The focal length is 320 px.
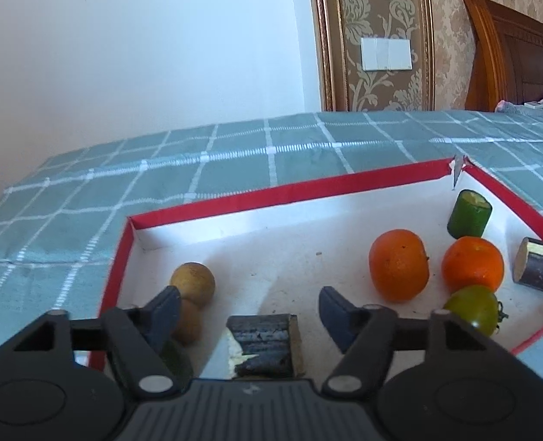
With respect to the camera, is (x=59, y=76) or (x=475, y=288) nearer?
(x=475, y=288)

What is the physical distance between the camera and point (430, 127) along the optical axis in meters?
0.474

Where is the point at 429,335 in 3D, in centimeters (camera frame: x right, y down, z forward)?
(4.6, 3.3, 8.1)

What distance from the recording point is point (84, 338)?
8.3 cm

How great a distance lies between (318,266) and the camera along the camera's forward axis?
0.224 metres

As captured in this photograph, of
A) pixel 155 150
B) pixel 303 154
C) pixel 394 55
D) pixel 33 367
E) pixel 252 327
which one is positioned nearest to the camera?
pixel 33 367

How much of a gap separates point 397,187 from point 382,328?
0.220m

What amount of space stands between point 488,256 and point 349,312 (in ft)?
0.422

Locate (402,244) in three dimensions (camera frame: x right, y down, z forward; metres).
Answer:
(0.076, 0.014, 0.176)

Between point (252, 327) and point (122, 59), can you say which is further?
point (122, 59)

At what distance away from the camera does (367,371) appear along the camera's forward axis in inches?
2.60

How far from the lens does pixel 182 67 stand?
69.8 cm

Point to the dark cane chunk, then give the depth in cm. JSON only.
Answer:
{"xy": [266, 346], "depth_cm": 13.6}

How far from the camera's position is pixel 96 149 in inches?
21.39

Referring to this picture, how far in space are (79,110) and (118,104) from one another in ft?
0.342

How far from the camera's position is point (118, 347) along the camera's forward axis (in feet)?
0.234

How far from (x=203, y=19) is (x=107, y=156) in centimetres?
42.3

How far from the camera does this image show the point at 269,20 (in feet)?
2.304
